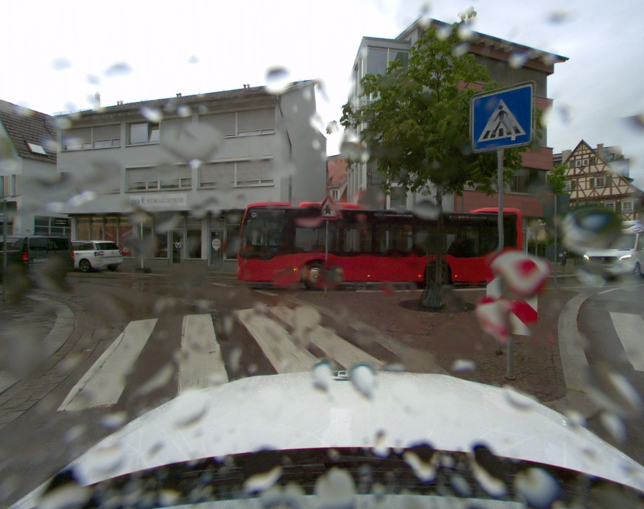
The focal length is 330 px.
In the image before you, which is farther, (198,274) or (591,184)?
(591,184)

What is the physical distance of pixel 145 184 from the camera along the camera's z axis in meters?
20.2

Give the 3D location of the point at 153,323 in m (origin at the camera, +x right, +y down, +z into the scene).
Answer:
(-3.36, 1.36, 6.98)

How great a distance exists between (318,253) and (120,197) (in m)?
15.2

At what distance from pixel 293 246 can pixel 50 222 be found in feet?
76.6

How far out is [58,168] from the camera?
72.1 ft

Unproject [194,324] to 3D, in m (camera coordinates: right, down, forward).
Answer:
(-2.49, 1.34, 6.75)

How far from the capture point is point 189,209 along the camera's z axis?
19.1 m

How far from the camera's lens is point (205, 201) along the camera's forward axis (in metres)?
18.8

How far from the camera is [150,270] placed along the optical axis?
713 inches

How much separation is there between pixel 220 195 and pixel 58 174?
11744mm

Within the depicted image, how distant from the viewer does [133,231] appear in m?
21.5

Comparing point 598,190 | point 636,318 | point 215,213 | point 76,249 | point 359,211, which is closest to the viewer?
point 636,318

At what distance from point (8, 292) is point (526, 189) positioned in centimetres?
2394

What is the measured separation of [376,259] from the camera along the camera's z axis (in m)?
11.8

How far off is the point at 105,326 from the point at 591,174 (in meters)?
46.6

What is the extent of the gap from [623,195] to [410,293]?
39.0m

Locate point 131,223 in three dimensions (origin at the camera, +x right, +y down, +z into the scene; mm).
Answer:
(-12573, -2072, 22880)

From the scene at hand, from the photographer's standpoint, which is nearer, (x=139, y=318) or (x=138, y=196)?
(x=139, y=318)

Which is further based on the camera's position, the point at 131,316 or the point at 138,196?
the point at 138,196

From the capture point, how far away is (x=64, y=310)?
26.8 feet

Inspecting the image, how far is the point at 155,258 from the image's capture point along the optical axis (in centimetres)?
2105

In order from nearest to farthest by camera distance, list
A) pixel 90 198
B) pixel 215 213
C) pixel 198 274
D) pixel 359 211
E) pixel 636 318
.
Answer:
pixel 636 318 → pixel 359 211 → pixel 198 274 → pixel 215 213 → pixel 90 198
